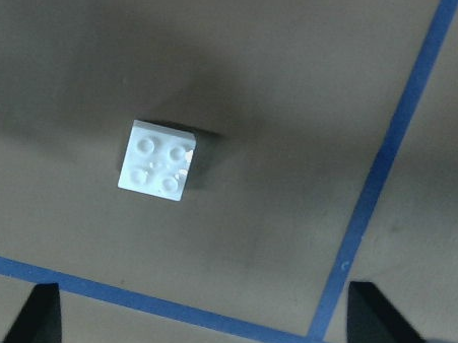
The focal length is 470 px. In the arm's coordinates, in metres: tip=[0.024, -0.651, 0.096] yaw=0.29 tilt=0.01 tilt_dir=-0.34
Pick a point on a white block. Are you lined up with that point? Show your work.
White block: pixel (160, 150)
Where the gripper would land: (191, 208)
Offset right in the picture ≈ -0.016 m
Offset up in the picture ≈ 0.034 m
Picture right, in the arm's axes = (cos(yaw), sin(yaw)) = (cos(0.29), sin(0.29)) = (0.958, 0.286)
Picture up, in the arm's axes = (-sin(yaw), cos(yaw)) = (-0.286, 0.958)
Move = offset right × picture right + offset up × picture up = -0.016 × (0.958, 0.286) + 0.034 × (-0.286, 0.958) = (-0.025, 0.028) m
Target = tip + move = (0.024, -0.651) + (-0.025, 0.028) = (-0.001, -0.623) m
Length of the move = √((-0.025)² + 0.028²) = 0.038 m
Lined up (within 0.02 m)? 0.038 ≥ 0.02, so no
